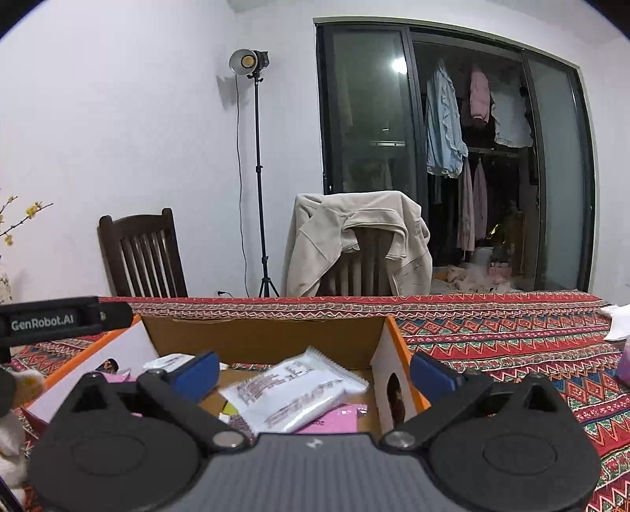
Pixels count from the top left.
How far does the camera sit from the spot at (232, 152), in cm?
Roughly 158 centimetres.
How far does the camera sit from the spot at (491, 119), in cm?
Roughly 212 centimetres.
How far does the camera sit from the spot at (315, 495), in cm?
Roughly 4 centimetres.
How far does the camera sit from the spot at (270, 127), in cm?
Roughly 161 centimetres.
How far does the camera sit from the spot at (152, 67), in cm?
Roughly 82 centimetres.
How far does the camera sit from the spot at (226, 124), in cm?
Roughly 154 centimetres.
